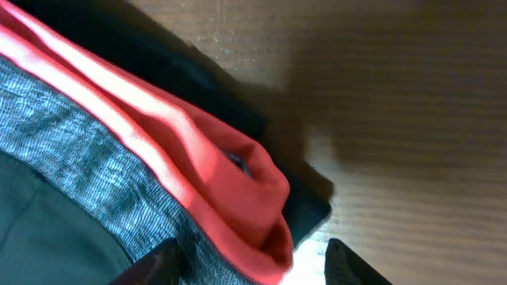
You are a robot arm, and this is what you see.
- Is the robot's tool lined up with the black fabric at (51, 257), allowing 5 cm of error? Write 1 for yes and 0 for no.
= 0
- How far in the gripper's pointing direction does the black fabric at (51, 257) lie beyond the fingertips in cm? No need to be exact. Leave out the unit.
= 2
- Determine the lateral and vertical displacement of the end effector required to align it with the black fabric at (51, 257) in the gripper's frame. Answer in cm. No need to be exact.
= 9 left, 2 down
